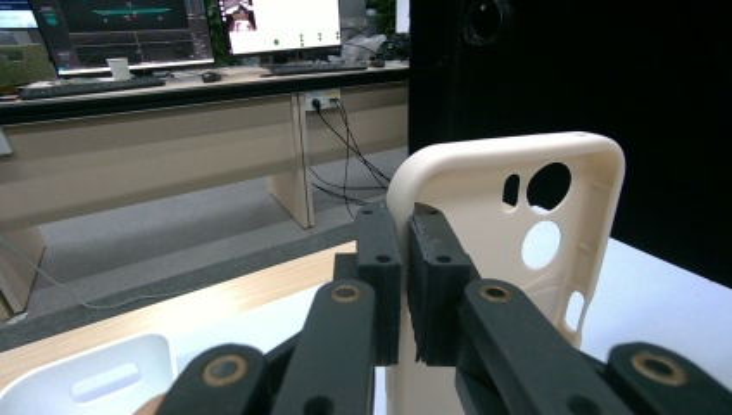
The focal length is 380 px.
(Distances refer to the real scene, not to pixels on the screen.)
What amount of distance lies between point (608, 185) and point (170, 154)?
1561 millimetres

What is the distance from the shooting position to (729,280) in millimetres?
885

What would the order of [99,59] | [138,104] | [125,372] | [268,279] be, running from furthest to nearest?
[99,59], [138,104], [268,279], [125,372]

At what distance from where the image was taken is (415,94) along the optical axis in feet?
4.465

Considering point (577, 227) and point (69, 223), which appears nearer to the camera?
point (577, 227)

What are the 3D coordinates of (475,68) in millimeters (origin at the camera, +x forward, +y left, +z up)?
(1322, -390, 495)

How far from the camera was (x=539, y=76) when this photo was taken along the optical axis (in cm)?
114.7

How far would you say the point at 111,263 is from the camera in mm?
1676

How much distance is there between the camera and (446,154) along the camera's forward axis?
123 millimetres

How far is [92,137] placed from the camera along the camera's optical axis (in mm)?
1294

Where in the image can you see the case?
[510,260]

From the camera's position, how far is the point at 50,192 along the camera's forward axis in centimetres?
129.5

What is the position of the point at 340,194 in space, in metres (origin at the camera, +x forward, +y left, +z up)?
(2.202, 0.145, 0.080)

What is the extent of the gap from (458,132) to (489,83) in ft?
0.665

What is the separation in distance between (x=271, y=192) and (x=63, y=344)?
188.1 cm

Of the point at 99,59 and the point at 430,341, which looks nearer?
the point at 430,341

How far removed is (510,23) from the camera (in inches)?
45.05

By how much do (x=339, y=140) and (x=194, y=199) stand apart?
1.075 m
